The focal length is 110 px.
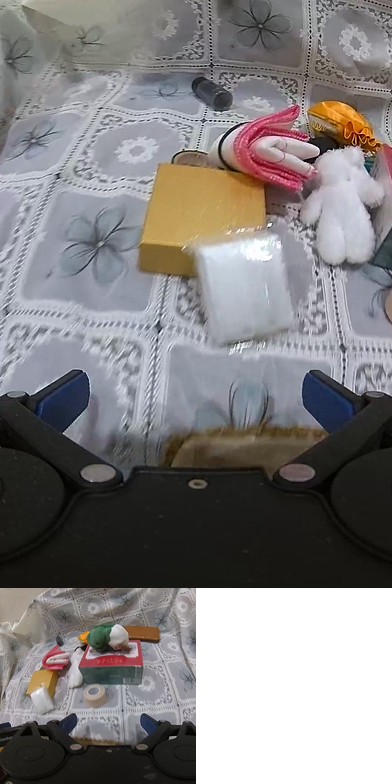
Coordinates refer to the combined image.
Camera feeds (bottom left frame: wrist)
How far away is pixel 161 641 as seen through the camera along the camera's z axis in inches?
12.54

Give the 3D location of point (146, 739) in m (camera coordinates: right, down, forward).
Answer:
(0.030, 0.034, 0.060)

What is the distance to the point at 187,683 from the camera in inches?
8.36

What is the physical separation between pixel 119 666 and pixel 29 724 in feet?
0.63

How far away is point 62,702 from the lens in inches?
11.00

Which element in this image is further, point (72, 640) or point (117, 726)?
point (72, 640)

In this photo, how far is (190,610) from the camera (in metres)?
0.20

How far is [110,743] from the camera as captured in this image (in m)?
0.19

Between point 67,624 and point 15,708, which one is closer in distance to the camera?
point 15,708

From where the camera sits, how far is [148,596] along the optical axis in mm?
278

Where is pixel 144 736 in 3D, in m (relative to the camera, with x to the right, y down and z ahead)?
(0.089, 0.100, 0.192)

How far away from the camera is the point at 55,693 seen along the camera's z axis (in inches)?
12.02

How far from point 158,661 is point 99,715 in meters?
0.22

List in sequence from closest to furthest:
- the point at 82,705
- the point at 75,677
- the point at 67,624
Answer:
the point at 82,705
the point at 75,677
the point at 67,624

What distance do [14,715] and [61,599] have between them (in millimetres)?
453

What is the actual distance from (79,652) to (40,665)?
0.21m

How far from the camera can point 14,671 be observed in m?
0.43
